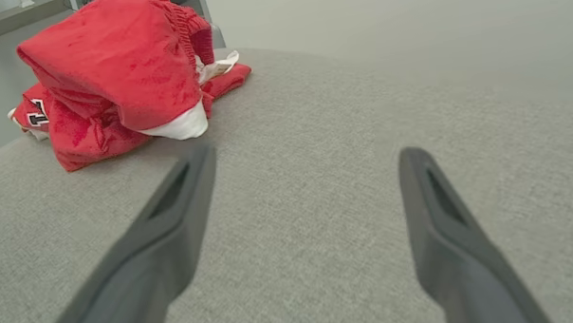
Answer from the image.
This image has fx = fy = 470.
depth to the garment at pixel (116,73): 32.3 cm.
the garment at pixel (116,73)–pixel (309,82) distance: 18.5 cm.
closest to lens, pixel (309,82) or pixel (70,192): Pixel (70,192).
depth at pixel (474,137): 30.2 cm.
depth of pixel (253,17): 98.2 cm.
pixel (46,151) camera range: 43.6 cm.
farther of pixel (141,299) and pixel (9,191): Pixel (9,191).
